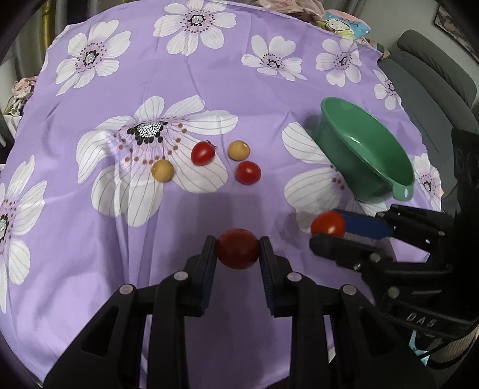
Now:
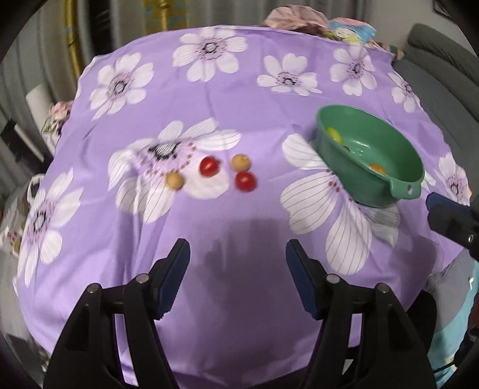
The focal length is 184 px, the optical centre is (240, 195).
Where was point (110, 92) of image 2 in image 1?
[80, 63]
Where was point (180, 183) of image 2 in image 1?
[170, 173]
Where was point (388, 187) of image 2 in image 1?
[389, 189]
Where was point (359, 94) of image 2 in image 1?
[341, 85]
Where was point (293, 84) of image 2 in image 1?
[278, 67]
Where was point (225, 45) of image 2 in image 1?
[213, 19]
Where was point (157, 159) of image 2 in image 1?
[138, 142]
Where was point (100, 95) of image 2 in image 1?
[68, 66]
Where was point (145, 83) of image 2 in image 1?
[120, 54]
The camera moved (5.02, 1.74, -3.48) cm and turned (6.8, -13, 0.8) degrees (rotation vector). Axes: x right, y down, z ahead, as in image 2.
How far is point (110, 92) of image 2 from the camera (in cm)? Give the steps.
Same point in image 1: (80, 63)
Lens distortion: too large to triangulate
Depth by eye ~ 43.2 cm
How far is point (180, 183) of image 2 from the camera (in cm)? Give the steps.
Same point in image 1: (170, 173)
Lens distortion: small
Without the rotation = (170, 173) rotated by (-6.8, 13, -0.8) degrees = (215, 196)
Parallax in x = 215 - 180 = 35 px
Pixels from centre = 215 - 240 = -25 px
Depth = (focal length * move right - pixels from centre * move ahead) / parallax = (184 * 5.02 - (-25) * (-3.48)) / 35 = (923.68 - 87) / 35 = 836.68 / 35 = 23.9 cm
